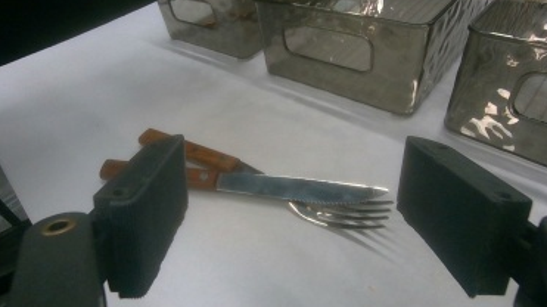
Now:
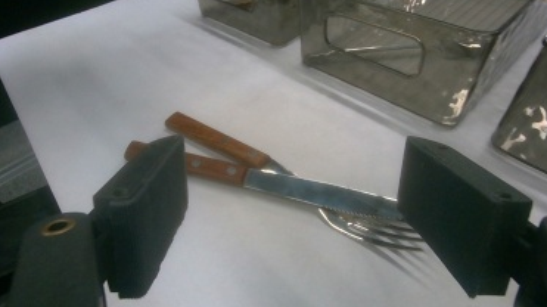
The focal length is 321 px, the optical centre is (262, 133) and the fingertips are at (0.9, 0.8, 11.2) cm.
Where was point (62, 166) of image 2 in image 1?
[39, 191]
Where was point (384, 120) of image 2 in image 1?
[346, 116]
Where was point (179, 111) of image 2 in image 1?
[151, 127]
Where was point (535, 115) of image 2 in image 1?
[476, 95]
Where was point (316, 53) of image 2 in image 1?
[279, 62]
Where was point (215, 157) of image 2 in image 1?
[188, 165]
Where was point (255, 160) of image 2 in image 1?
[226, 164]
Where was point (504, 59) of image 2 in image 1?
[448, 50]
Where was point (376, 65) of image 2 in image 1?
[334, 67]
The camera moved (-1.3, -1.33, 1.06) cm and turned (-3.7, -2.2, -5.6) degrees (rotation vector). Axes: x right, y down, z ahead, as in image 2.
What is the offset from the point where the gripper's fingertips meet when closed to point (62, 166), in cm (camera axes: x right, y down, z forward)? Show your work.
Match in image 1: (39, 191)
Lens distortion: small
Without the rotation = (39, 191) rotated by (3.7, 2.2, 5.6) degrees = (55, 148)
Parallax in y = 148 - 166 = -18 px
Pixels from centre = 148 - 133 = 15 px
Depth = (focal length * move down - pixels from centre * move ahead) / parallax = (321 * (-1.33) - 15 * 1.06) / (-18) = (-426.93 - 15.9) / (-18) = -442.83 / (-18) = 24.6 cm
Right of the camera ~ -15.5 cm
Down from the camera ~ 2.5 cm
Offset = (right, down, depth) - fingertips = (-15.5, 2.5, 24.6) - (0.9, 0.8, 11.2) = (-16.4, 1.7, 13.4) cm
If I closed now, would that point be between the fingertips? no
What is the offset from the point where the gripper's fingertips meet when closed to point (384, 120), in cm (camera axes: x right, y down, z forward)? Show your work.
Match in image 1: (346, 116)
Lens distortion: small
Without the rotation = (346, 116) rotated by (3.7, 2.2, 5.6) degrees = (362, 104)
Parallax in x = 362 - 384 = -22 px
Pixels from centre = 362 - 262 = 100 px
Depth = (focal length * move right - pixels from centre * move ahead) / parallax = (321 * (-1.3) - 100 * 1.06) / (-22) = (-417.3 - 106) / (-22) = -523.3 / (-22) = 23.8 cm
Right of the camera = (x - centre x) * depth / focal length = (384 - 262) * 23.8 / 321 = 9.0 cm
Down from the camera = (y - centre y) * depth / focal length = (120 - 133) * 23.8 / 321 = -1.0 cm
Offset = (right, down, depth) - fingertips = (9.0, -1.0, 23.8) - (0.9, 0.8, 11.2) = (8.1, -1.8, 12.6) cm
If I closed now, would that point be between the fingertips? no
